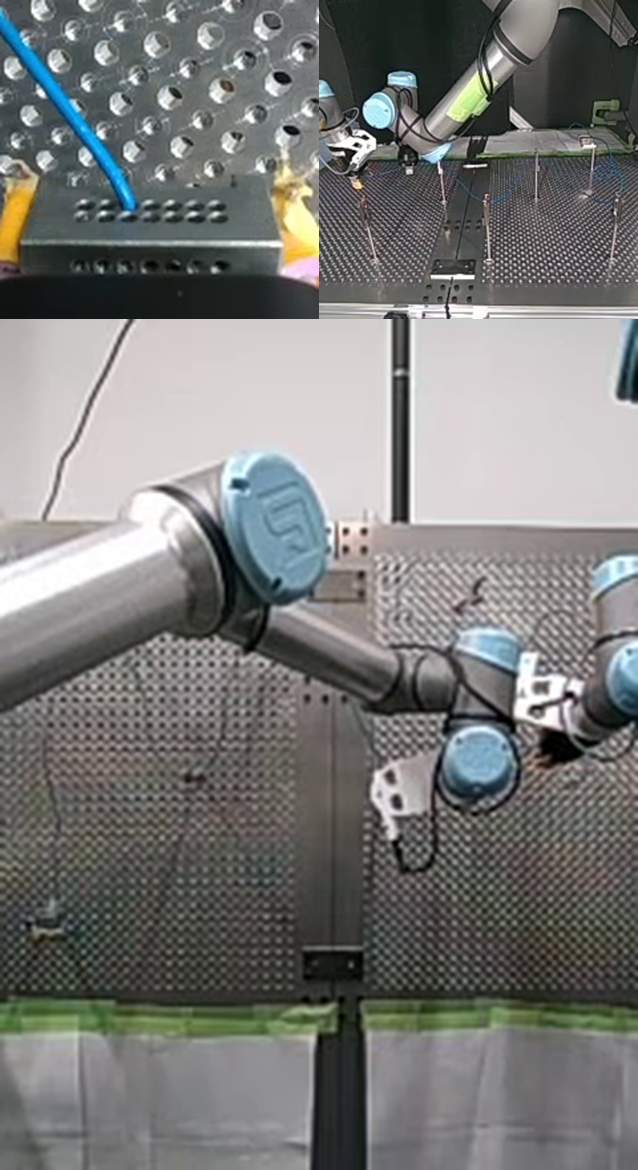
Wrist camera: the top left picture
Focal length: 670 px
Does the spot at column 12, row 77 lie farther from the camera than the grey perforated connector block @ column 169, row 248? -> yes
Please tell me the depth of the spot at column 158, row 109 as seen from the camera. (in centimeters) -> approximately 25.1cm
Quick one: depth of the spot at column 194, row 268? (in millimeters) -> approximately 112mm
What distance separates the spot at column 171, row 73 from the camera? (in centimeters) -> approximately 24.3cm
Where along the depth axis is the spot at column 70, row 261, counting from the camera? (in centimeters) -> approximately 11.2cm
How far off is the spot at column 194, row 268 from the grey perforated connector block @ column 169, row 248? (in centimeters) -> approximately 0.6cm
